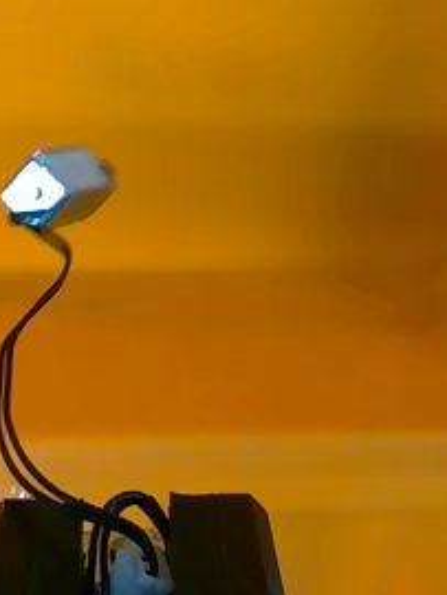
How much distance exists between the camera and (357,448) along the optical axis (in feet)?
0.821

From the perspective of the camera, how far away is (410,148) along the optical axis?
271 mm

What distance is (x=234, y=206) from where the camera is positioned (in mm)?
274

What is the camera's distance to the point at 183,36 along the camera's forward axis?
0.777 feet

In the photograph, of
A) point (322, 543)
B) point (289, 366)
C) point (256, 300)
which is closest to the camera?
point (289, 366)

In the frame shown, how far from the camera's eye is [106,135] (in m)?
0.252

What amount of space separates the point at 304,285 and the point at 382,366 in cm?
4.0

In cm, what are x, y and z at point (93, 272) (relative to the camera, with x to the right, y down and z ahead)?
(-4.2, -0.8, 28.1)

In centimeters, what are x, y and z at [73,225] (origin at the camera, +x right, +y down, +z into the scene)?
(-4.7, -2.2, 26.9)

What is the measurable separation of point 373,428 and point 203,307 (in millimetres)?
64

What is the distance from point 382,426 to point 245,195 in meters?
0.078

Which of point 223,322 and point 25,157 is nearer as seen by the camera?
point 25,157

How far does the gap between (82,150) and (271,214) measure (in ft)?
0.216

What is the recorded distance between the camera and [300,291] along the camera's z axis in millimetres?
292

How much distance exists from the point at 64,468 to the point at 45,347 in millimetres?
38

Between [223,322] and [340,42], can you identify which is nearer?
[340,42]

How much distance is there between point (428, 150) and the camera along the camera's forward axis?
0.895 ft

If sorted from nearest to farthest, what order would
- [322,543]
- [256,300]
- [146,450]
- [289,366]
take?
[146,450]
[289,366]
[256,300]
[322,543]

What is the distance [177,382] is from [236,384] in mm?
17

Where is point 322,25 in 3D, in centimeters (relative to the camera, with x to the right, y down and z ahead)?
(2.9, -7.7, 24.1)

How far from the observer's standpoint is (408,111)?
0.863ft

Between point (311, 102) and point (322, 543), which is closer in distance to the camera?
point (311, 102)

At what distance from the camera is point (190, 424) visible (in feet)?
0.797
